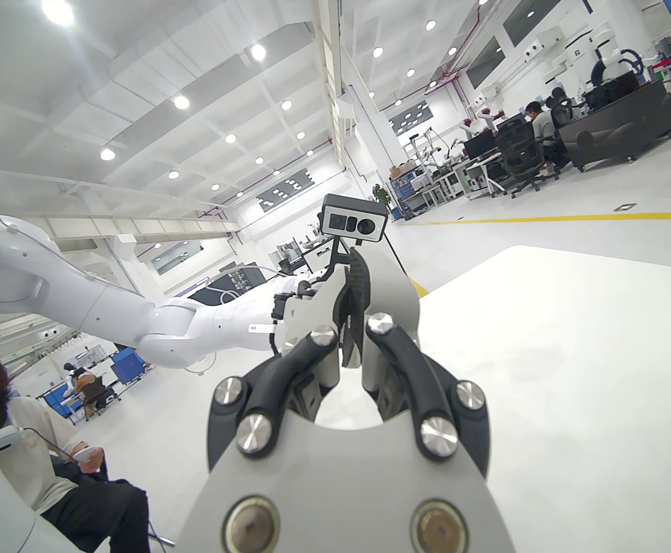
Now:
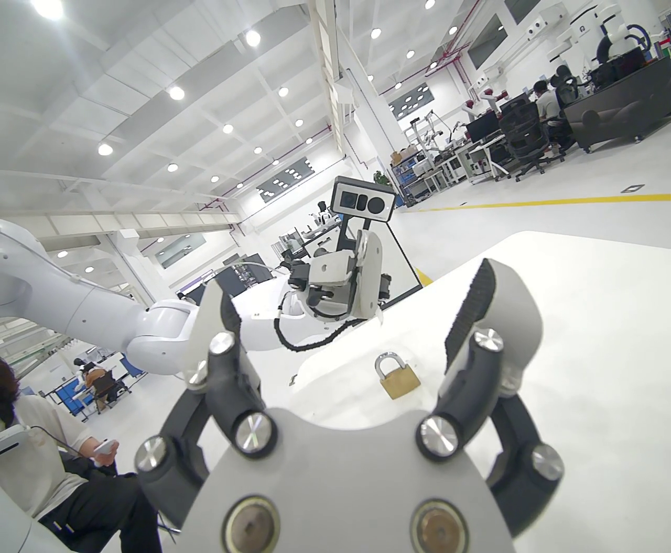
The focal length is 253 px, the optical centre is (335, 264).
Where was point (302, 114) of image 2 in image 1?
[304, 127]
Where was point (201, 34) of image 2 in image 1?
[208, 46]
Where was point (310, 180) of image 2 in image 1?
[309, 191]
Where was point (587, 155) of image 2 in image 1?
[581, 174]
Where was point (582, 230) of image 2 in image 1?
[576, 246]
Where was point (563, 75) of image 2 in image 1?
[558, 96]
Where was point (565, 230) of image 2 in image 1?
[559, 246]
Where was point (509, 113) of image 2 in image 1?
[506, 132]
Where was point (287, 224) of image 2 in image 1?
[285, 234]
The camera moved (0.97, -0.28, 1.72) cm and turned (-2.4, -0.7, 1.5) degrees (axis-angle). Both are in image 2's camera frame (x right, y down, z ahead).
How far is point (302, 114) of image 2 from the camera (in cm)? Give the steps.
Same point in image 1: (304, 127)
Lens distortion: small
With the camera's turn undone = (304, 127) rotated by (2.4, 0.7, -1.5) degrees = (303, 114)
Parallax in x = 303 - 302 = 1 px, too small to triangulate
Depth by eye ≈ 523.5 cm
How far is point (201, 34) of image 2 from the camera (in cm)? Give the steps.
Same point in image 1: (208, 46)
Lens distortion: too large to triangulate
Depth by eye ≈ 266.2 cm
